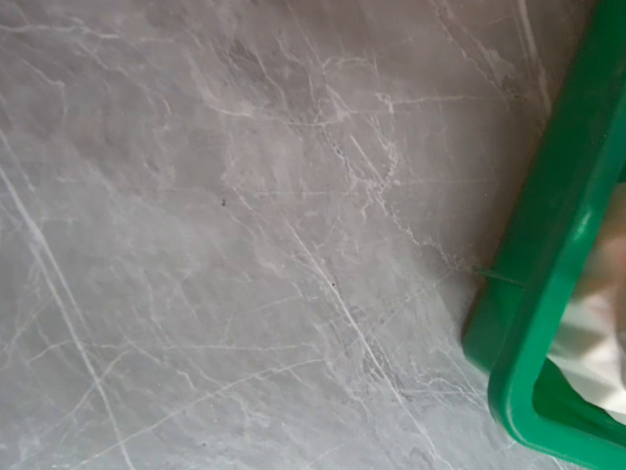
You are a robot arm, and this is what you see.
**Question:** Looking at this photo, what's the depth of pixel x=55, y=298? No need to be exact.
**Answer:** ~19 cm.

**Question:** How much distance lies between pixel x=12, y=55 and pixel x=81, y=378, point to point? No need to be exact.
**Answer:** ~10 cm.

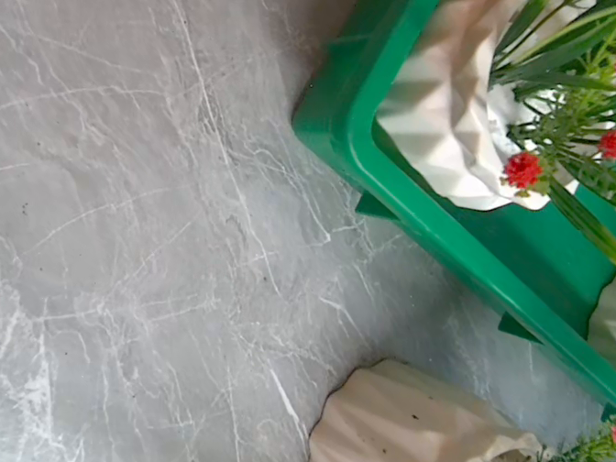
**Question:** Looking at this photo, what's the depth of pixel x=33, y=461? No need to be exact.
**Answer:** ~24 cm.

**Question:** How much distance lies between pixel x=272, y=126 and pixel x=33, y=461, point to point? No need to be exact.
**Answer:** ~17 cm.

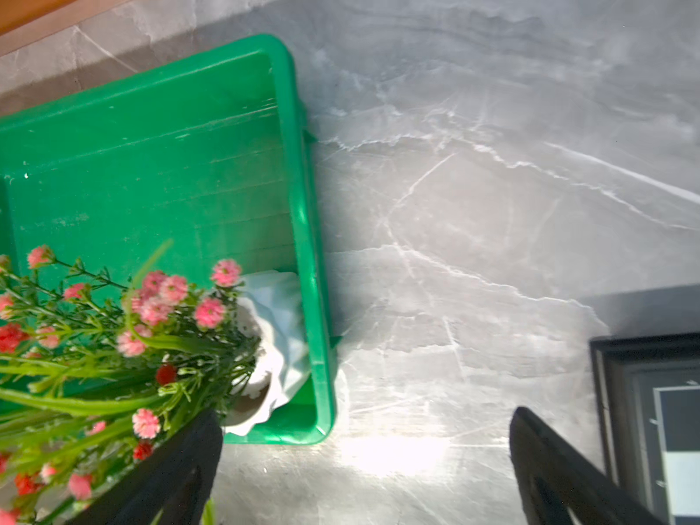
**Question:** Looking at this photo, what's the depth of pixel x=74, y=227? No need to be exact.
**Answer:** ~32 cm.

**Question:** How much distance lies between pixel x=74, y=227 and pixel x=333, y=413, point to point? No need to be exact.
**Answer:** ~32 cm.

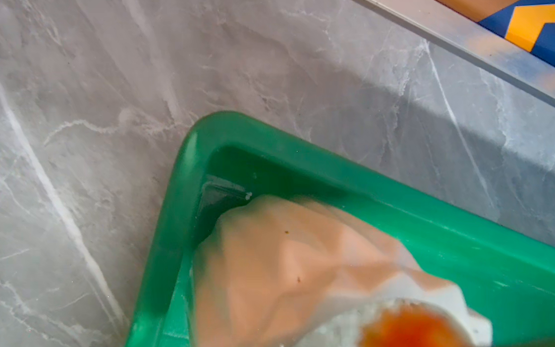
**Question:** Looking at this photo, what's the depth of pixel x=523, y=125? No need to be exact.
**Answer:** ~26 cm.

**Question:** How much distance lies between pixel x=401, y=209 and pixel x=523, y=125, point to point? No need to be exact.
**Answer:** ~18 cm.

